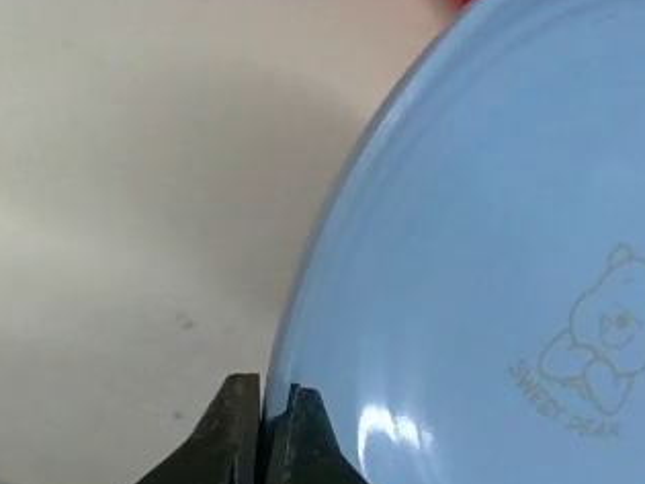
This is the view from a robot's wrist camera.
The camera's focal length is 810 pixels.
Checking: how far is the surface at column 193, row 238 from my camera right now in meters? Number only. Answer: 0.328
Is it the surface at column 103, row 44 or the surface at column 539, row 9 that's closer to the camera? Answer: surface at column 539, row 9
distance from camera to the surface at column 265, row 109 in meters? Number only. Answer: 0.341
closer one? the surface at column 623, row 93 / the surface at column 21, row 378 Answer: surface at column 623, row 93
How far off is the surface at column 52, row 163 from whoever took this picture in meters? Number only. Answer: 0.294
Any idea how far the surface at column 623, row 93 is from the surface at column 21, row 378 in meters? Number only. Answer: 0.231
